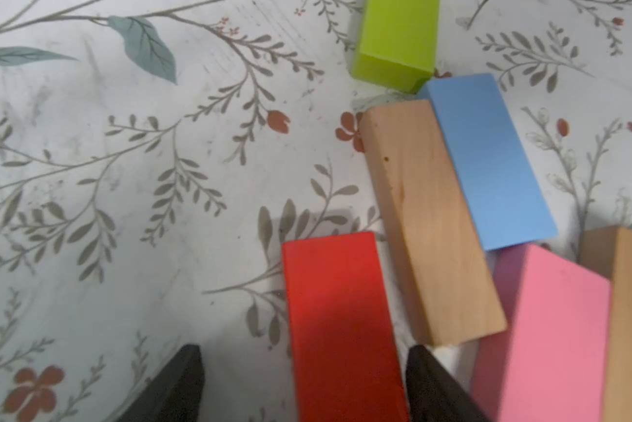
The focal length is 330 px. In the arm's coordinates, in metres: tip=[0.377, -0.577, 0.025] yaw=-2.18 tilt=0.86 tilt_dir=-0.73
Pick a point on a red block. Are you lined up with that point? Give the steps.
Red block: pixel (340, 314)
Going straight down, the gripper lands at: (302, 359)
Offset right in the image ≈ 0.011 m
Offset up in the image ≈ 0.011 m
Image right, in the arm's axes = (cos(yaw), sin(yaw)) = (cos(-2.18), sin(-2.18)) = (-0.572, -0.820)
Image up, in the arm's axes = (-sin(yaw), cos(yaw)) = (0.820, -0.572)
Move = offset right × image right + offset up × image up = 0.011 × (-0.572, -0.820) + 0.011 × (0.820, -0.572) = (0.003, -0.015) m
New position = tip + move = (0.377, -0.577) + (0.003, -0.015) = (0.380, -0.592) m
Distance to move = √(0.003² + (-0.015)²) = 0.015 m
Lined up (within 0.02 m)? 0.015 < 0.02, so yes
